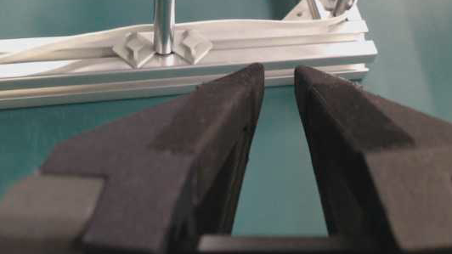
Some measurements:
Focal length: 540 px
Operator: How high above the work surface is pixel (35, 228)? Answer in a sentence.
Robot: Measured up from the work surface, pixel (35, 228) is at 238 millimetres.
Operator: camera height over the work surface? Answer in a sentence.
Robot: The lens's height over the work surface is 295 millimetres.
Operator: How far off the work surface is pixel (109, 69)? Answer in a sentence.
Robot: Pixel (109, 69) is 30 millimetres above the work surface.
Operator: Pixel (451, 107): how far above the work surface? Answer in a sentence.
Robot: Measured up from the work surface, pixel (451, 107) is at 0 millimetres.
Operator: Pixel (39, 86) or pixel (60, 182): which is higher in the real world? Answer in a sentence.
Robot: Of pixel (39, 86) and pixel (60, 182), pixel (60, 182) is higher.
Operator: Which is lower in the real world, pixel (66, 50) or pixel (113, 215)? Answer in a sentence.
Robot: The one that's lower is pixel (66, 50).
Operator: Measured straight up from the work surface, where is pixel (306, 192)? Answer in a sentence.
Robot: Measured up from the work surface, pixel (306, 192) is at 0 millimetres.
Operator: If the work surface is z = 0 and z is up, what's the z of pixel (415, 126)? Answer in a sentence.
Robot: Pixel (415, 126) is 236 millimetres above the work surface.
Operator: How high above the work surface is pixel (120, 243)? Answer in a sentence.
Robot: Relative to the work surface, the height of pixel (120, 243) is 241 millimetres.
